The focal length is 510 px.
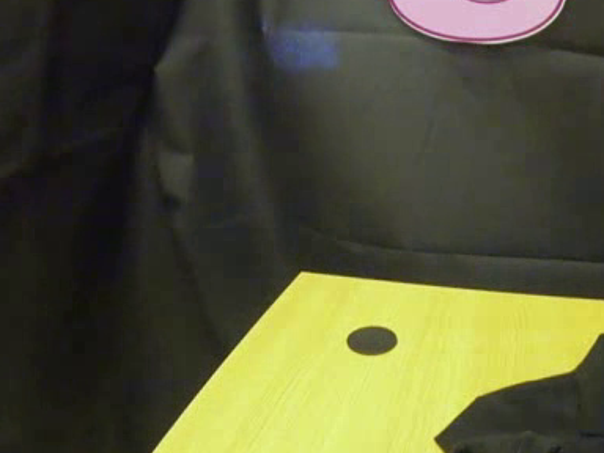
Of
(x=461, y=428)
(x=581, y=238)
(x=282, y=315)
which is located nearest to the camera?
(x=461, y=428)

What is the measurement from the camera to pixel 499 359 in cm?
43.1

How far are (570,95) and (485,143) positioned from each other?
0.144 meters

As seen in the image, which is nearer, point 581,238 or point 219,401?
point 219,401

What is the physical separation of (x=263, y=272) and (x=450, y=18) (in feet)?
1.857

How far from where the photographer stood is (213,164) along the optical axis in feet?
2.729

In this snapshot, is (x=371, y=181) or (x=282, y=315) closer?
(x=282, y=315)

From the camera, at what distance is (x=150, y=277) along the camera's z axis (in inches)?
31.71

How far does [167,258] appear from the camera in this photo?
0.839 meters

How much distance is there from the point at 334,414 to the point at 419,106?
0.494 m

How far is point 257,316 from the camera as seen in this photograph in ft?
3.024

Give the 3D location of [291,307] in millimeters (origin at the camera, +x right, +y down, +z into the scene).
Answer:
(-15, 103, 573)

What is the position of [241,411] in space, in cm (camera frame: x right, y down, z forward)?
(-6.4, 17.2, 40.4)

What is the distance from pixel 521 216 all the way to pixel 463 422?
1.395 feet

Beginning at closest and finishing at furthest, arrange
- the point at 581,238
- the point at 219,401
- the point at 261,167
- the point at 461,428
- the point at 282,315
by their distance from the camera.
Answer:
the point at 461,428 < the point at 219,401 < the point at 282,315 < the point at 581,238 < the point at 261,167

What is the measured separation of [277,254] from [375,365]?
454mm

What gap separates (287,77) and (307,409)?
57.0 cm

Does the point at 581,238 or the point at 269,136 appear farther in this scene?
the point at 269,136

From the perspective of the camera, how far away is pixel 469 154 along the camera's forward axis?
67.2 centimetres

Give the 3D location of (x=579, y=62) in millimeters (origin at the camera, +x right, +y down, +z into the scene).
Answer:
(349, -261, 560)

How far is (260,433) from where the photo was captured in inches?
14.75

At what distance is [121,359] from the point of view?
728 millimetres

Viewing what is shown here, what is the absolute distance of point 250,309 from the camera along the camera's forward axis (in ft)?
2.995
